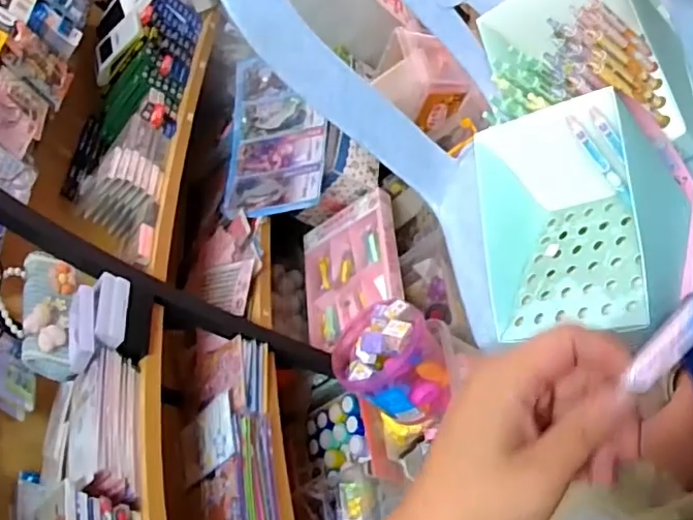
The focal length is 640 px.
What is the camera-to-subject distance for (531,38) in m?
0.55

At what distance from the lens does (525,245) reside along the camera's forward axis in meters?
0.57

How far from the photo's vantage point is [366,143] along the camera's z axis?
72.2 centimetres

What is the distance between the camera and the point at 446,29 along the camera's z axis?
0.69 metres

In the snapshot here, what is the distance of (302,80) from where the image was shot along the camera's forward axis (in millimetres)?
678

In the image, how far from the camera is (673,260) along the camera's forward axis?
0.45 metres
